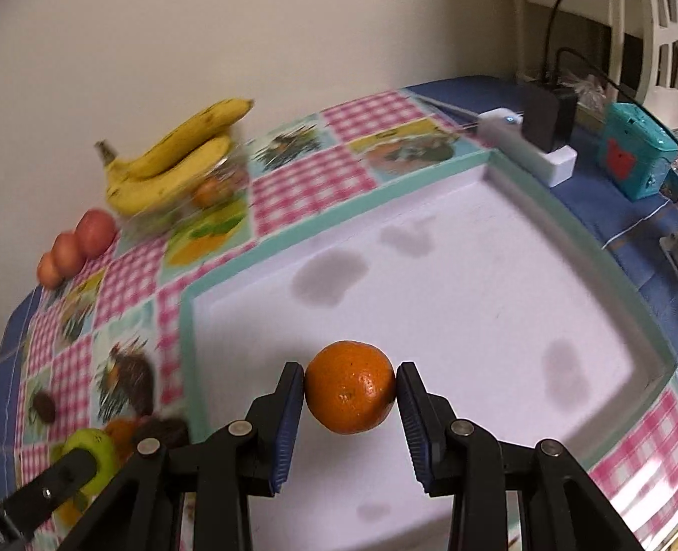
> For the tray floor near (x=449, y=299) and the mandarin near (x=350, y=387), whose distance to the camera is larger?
The tray floor.
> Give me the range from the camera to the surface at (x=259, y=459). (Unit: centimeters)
6.4 cm.
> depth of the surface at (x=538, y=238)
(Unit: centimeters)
20.2 cm.
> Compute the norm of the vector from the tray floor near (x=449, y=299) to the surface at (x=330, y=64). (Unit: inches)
15.3 in.
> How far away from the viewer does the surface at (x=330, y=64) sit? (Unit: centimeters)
37.9 cm.
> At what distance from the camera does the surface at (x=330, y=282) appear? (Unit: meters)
0.228 m.
